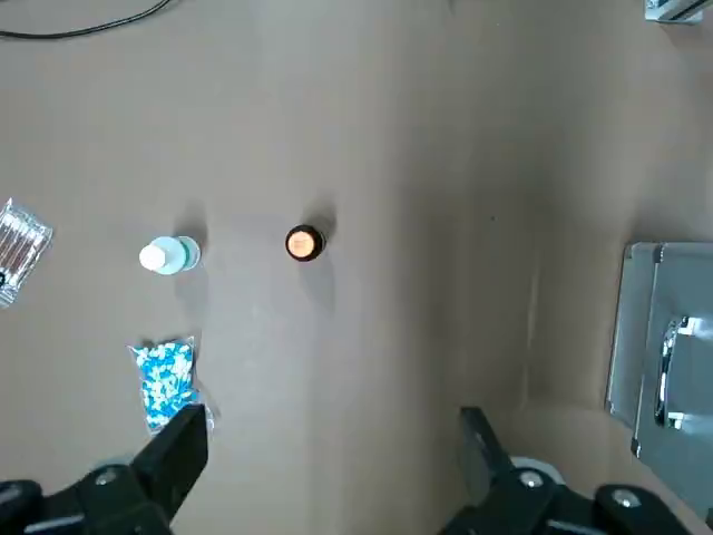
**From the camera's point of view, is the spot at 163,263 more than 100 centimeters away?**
nope

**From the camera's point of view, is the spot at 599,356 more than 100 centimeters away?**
nope

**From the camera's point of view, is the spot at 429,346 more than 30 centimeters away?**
yep

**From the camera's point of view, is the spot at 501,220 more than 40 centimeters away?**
yep

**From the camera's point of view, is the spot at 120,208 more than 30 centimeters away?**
yep

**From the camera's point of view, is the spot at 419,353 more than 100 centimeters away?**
nope

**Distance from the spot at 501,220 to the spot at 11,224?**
66.4 centimeters

